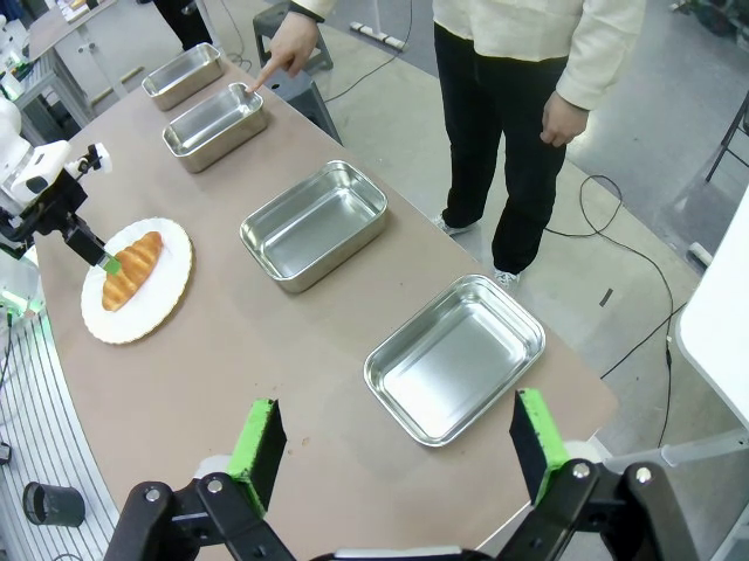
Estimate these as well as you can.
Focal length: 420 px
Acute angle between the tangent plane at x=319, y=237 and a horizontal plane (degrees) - 2°
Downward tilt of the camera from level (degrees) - 61°
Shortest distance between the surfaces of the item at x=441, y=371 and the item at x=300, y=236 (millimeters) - 126 mm
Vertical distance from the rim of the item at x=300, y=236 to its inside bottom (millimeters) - 48 mm
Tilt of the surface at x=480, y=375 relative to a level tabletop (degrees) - 23°
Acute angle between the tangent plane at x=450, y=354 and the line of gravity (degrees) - 79°
